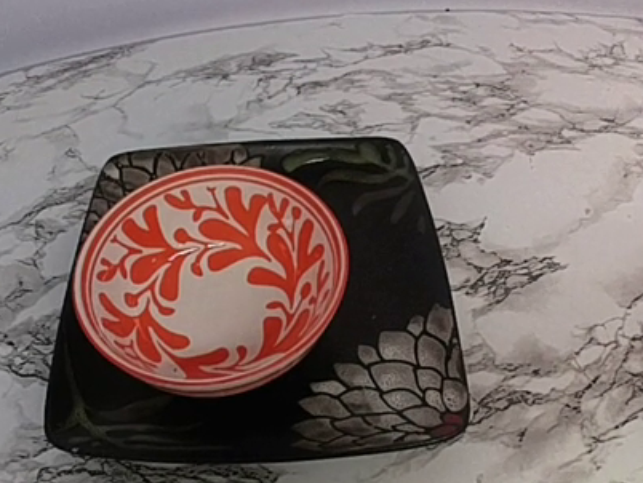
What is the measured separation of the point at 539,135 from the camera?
1.257ft

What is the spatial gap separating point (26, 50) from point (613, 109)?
1.811 feet

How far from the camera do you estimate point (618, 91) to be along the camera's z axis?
1.420 feet

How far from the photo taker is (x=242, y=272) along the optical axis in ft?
0.871

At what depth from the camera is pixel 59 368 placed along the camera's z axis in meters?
0.228

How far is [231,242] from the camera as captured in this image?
0.878ft

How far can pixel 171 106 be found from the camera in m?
0.397

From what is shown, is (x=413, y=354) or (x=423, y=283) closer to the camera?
(x=413, y=354)

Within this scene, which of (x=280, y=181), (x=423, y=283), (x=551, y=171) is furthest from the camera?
(x=551, y=171)

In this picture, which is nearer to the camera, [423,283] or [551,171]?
[423,283]

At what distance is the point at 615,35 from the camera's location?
0.508 m

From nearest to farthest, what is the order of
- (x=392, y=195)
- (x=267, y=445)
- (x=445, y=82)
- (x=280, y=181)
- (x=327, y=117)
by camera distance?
1. (x=267, y=445)
2. (x=280, y=181)
3. (x=392, y=195)
4. (x=327, y=117)
5. (x=445, y=82)

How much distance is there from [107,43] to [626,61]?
0.516m

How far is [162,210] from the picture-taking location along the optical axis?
25.3 cm

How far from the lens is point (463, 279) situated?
0.296 meters

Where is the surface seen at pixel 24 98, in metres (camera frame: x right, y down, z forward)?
(-0.259, -0.129, 0.415)

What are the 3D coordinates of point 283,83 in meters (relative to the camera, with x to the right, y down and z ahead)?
(-0.029, -0.125, 0.415)

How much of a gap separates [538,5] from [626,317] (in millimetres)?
409

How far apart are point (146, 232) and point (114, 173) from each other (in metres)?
0.084

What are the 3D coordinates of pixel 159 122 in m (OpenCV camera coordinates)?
(-0.120, -0.089, 0.383)

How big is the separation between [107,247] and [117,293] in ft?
0.071

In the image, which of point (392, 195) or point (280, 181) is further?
point (392, 195)

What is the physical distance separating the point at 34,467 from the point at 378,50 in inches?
16.03
